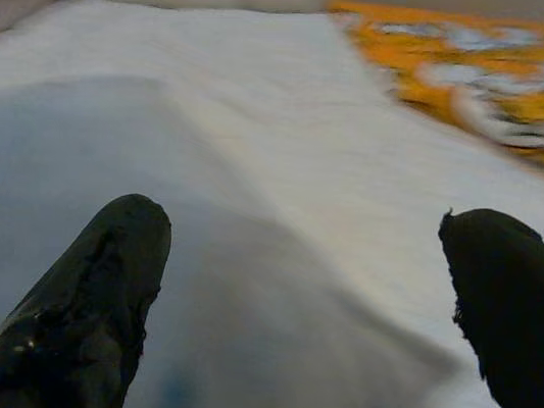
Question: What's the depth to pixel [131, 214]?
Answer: 3.5 inches

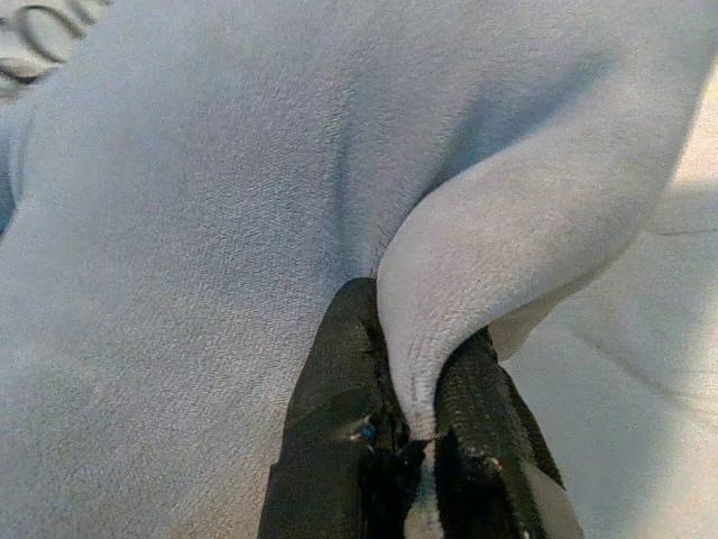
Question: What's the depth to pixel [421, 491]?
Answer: 2.6 inches

